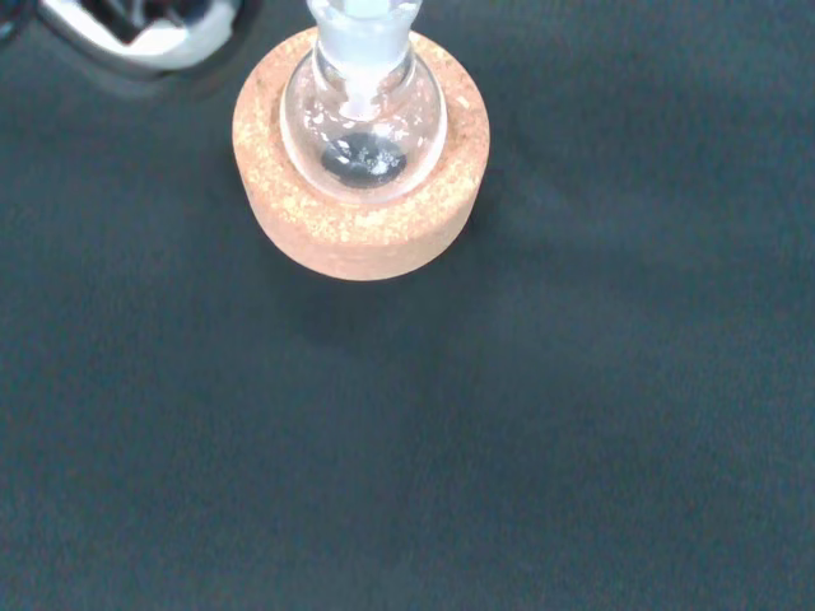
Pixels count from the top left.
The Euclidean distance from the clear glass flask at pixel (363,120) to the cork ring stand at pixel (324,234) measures 0.04 m.
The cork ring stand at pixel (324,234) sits 0.23 m from the camera.
